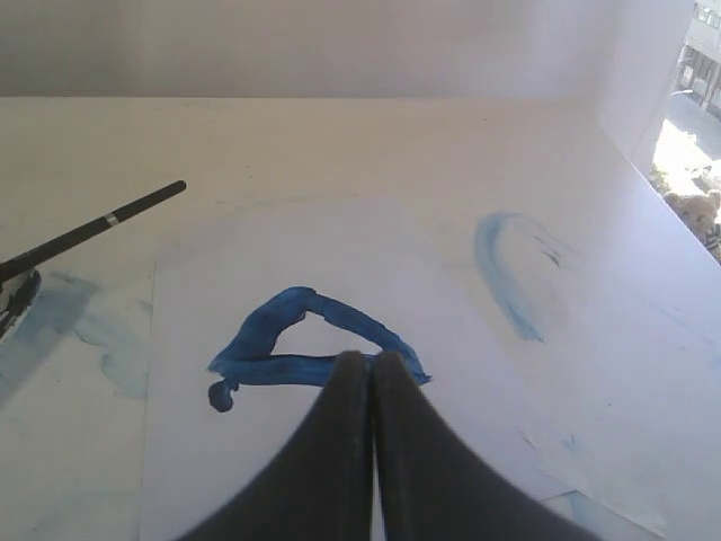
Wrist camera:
Q1. I need to know which is nearer the camera, pixel (683, 458) or pixel (318, 280).
A1. Pixel (683, 458) is closest.

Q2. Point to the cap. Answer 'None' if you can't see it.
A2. None

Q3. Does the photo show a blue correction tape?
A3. No.

Q4. distance camera the paper at (242, 449)
Answer 'None' if you can't see it.
A4. Roughly 29.4 centimeters from the viewpoint.

Q5. What depth does the camera see the blue triangle at? Answer 'None' if you can't see it.
A5. That's 36.0 centimeters.

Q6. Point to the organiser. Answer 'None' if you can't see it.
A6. None

Q7. Let me know the depth of pixel (96, 442).
A7. Maybe 29.7 centimeters.

